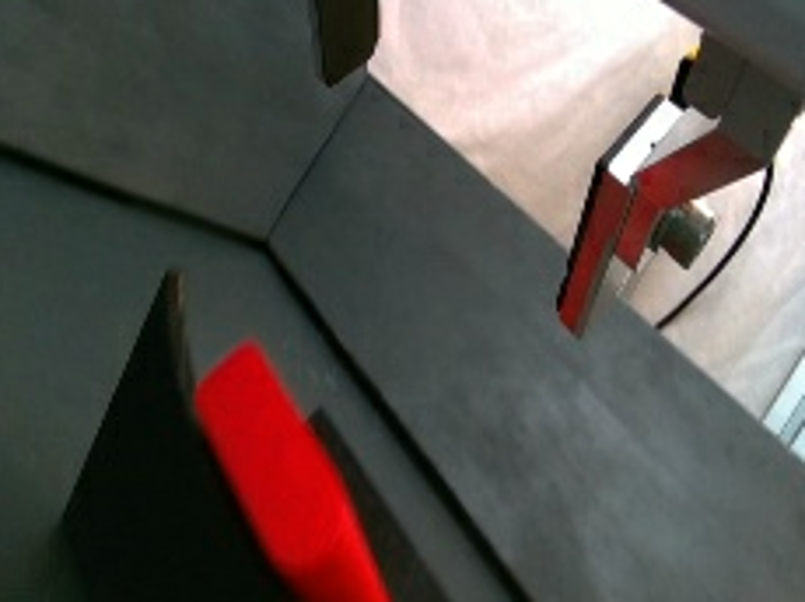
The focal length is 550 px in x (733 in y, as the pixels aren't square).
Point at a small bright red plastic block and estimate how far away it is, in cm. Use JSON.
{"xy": [292, 495], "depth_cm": 13.1}
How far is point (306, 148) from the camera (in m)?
0.523
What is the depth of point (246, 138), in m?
0.460
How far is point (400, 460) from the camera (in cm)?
36.4
